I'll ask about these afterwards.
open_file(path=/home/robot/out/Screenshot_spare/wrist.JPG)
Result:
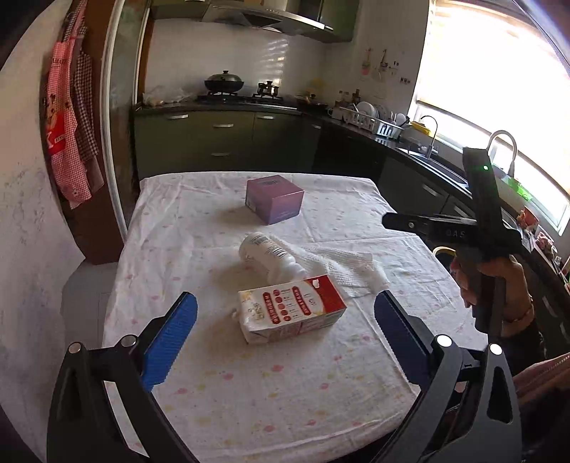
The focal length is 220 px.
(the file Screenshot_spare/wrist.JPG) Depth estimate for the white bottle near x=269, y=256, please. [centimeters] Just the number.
26.5

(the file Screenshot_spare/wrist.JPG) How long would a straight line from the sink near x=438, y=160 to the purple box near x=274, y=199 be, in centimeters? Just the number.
140.0

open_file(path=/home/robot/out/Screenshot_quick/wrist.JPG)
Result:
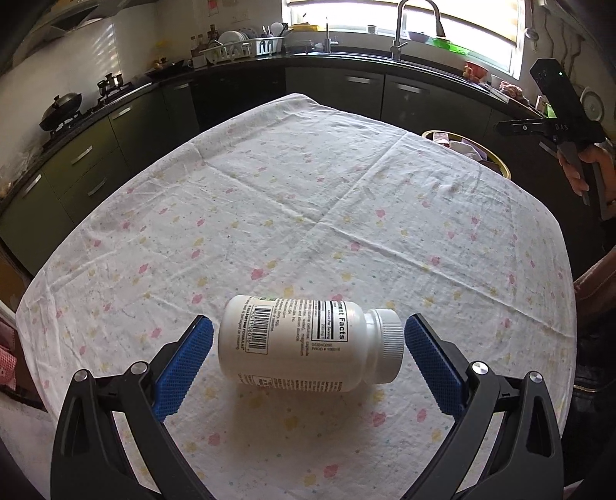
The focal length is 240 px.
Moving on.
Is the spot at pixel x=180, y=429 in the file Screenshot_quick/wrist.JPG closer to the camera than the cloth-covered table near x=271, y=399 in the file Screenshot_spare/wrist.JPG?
yep

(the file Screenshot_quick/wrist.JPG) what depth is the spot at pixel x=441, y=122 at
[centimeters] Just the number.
66.0

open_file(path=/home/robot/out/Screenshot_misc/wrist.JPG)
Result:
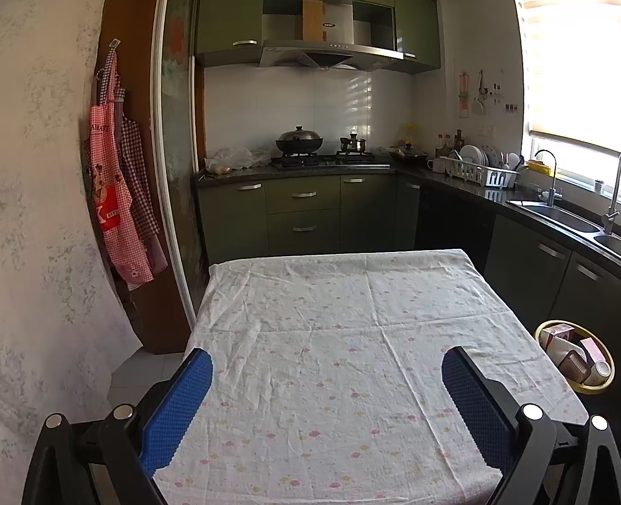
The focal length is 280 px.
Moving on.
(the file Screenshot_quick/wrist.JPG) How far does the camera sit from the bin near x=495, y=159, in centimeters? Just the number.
41.1

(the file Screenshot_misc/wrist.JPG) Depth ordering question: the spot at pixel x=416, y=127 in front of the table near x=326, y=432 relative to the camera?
nope

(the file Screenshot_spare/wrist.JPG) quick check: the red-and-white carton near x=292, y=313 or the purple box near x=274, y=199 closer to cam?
red-and-white carton

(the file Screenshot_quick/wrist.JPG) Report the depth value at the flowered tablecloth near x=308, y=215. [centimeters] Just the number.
20.6

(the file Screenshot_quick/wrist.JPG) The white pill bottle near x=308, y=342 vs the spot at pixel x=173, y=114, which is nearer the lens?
white pill bottle near x=308, y=342

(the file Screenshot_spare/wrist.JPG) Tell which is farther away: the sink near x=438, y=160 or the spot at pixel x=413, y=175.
sink near x=438, y=160

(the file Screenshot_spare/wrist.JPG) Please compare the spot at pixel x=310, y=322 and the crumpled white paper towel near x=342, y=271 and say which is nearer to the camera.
spot at pixel x=310, y=322

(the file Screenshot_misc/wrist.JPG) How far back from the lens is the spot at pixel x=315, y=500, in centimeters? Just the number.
19.8

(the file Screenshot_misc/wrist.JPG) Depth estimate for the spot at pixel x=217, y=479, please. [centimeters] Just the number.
21.6

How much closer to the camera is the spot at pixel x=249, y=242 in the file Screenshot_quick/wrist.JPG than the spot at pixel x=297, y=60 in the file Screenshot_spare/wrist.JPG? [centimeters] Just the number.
148.0

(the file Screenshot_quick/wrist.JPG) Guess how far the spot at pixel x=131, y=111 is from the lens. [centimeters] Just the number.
88.1

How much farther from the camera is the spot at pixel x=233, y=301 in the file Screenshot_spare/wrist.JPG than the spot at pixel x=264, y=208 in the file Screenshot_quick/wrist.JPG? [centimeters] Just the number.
4.1

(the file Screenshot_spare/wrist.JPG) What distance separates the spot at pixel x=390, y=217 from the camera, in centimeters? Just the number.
21.7

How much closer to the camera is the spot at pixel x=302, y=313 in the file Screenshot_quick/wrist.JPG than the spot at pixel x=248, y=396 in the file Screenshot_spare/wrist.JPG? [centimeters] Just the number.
6.5

